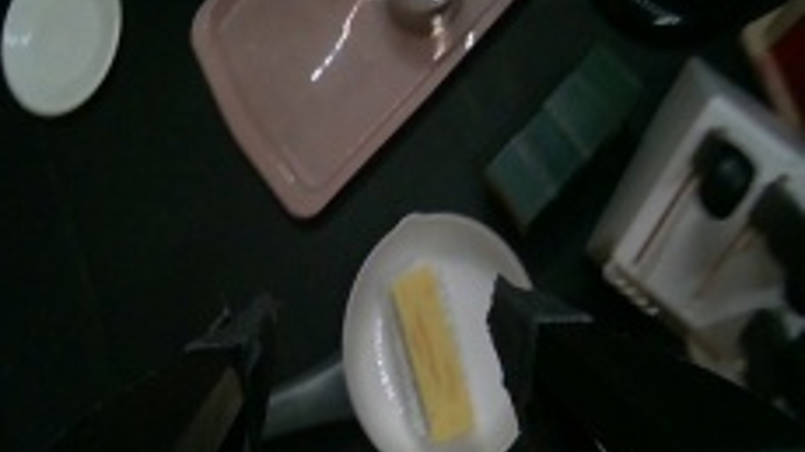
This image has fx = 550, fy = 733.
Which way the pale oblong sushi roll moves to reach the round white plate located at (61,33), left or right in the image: left.
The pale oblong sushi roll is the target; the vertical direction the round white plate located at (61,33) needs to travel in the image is down.
